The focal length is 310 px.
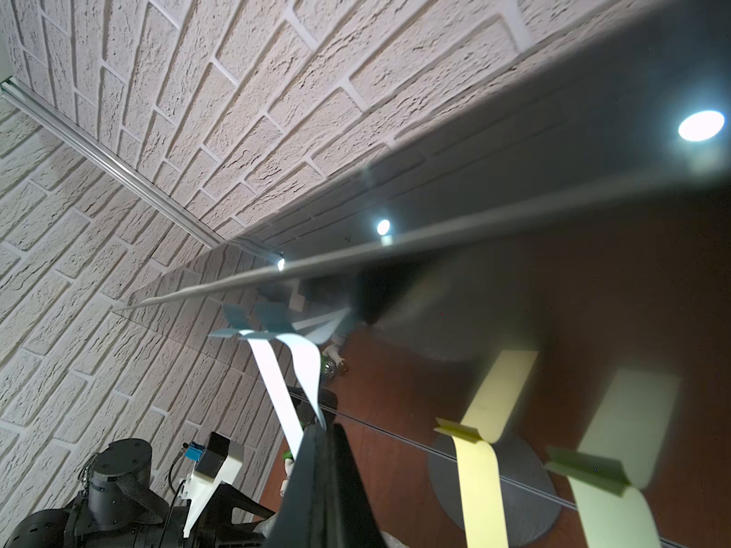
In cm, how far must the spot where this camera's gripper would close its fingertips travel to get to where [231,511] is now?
37.8

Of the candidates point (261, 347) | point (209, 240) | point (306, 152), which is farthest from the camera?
point (209, 240)

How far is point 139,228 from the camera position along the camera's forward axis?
0.708m

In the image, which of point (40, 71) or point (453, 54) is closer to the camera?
point (453, 54)

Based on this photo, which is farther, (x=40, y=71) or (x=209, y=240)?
(x=209, y=240)

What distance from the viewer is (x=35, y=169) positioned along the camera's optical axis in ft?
1.901

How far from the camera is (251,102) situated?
43.7 centimetres

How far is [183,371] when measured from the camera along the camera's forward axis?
735 mm

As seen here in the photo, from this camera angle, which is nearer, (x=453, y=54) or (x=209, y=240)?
(x=453, y=54)

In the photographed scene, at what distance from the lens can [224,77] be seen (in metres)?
0.416

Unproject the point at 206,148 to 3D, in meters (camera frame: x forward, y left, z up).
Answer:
(0.544, 0.302, 0.222)

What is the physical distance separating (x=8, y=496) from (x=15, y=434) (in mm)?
101

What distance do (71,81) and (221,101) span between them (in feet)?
1.155

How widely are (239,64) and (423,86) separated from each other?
9.79 inches

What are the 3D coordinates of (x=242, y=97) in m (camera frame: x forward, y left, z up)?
(0.435, 0.185, 0.245)

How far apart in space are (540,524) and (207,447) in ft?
1.389

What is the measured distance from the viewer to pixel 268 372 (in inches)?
4.53

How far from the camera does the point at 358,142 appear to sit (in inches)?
17.31

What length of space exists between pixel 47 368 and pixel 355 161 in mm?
725

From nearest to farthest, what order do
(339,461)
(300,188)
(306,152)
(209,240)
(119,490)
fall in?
(339,461), (119,490), (306,152), (300,188), (209,240)

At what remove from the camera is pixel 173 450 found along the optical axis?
0.697 metres

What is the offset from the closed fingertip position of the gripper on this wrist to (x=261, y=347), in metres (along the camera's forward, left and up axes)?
(0.016, 0.027, 0.024)

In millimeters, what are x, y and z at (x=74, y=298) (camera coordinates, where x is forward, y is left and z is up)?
(597, 640, -51)

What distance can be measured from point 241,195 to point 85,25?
332mm

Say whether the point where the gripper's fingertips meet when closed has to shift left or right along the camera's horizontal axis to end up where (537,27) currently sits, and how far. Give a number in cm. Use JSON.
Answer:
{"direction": "right", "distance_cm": 16.3}

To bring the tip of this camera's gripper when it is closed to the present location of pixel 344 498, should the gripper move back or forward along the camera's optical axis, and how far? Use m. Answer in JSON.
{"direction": "back", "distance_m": 0.028}

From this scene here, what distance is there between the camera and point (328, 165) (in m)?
0.491
